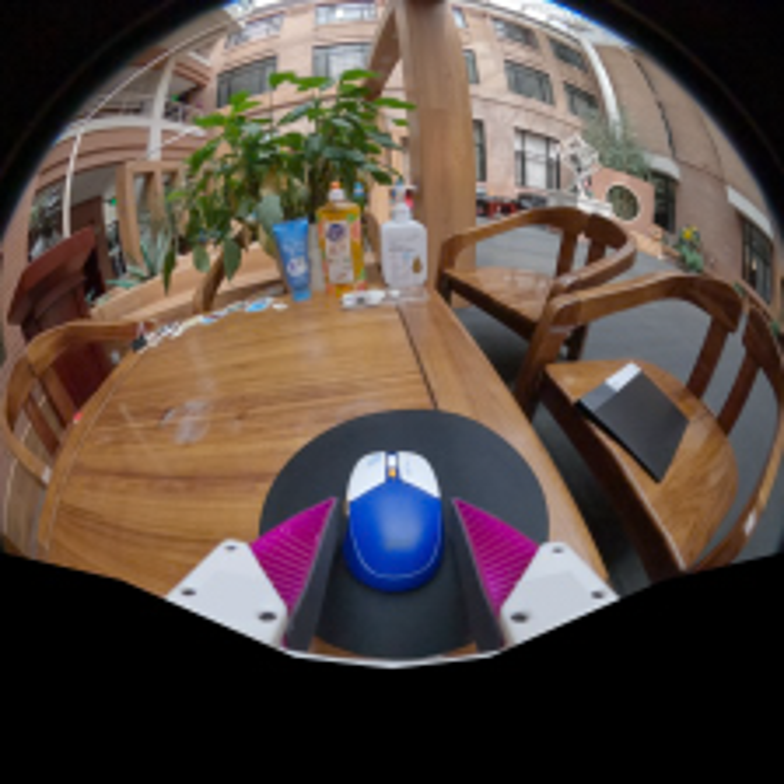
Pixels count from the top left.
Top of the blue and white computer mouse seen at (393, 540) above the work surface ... 3.8cm
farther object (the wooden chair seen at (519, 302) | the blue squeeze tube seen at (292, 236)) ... The wooden chair
